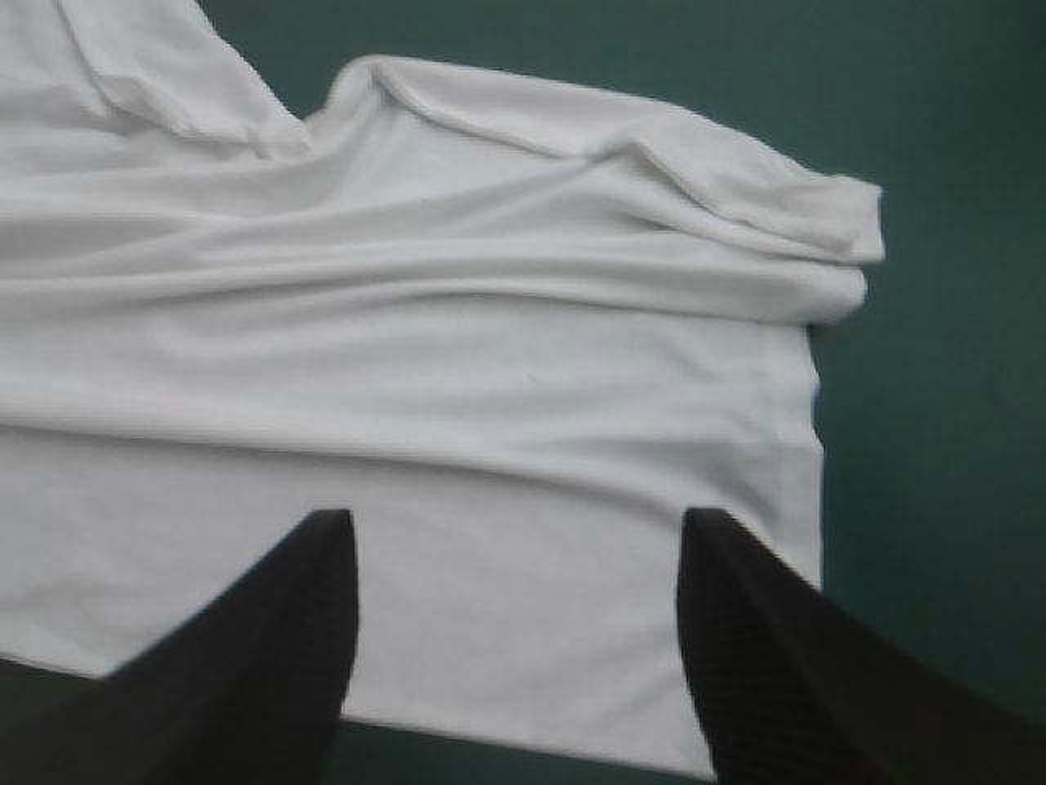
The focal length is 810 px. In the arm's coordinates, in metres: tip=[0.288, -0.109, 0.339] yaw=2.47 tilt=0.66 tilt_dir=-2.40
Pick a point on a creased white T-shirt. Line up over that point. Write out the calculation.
Creased white T-shirt: pixel (487, 311)
Going straight down, the gripper lands at: (456, 586)
Offset right in the image ≈ 0.017 m
Offset up in the image ≈ 0.130 m
Image right, in the arm's axes = (cos(yaw), sin(yaw)) = (cos(2.47), sin(2.47)) = (-0.783, 0.622)
Image up, in the arm's axes = (-sin(yaw), cos(yaw)) = (-0.622, -0.783)
Move = offset right × image right + offset up × image up = 0.017 × (-0.783, 0.622) + 0.130 × (-0.622, -0.783) = (-0.094, -0.091) m
Target = tip + move = (0.288, -0.109) + (-0.094, -0.091) = (0.194, -0.200) m
Distance to move = √((-0.094)² + (-0.091)²) = 0.131 m
Lined up before the move (within 0.02 m)? 0.131 ≥ 0.02, so no
